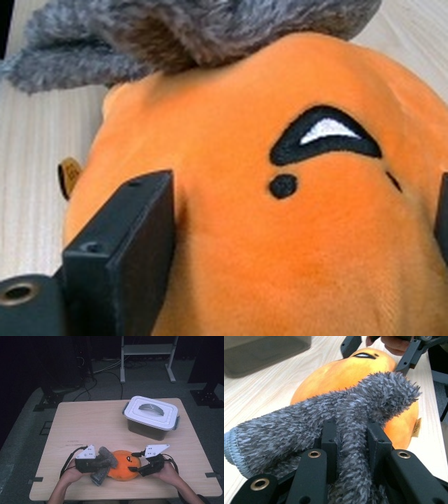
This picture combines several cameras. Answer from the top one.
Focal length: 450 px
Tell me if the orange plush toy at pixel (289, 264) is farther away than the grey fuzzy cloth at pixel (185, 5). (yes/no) No.
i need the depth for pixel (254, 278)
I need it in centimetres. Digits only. 8.3
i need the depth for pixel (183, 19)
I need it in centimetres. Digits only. 13.3
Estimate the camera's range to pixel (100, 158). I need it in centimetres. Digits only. 12.9
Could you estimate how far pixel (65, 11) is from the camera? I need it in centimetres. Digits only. 16.1
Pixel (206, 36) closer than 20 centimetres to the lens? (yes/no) Yes.
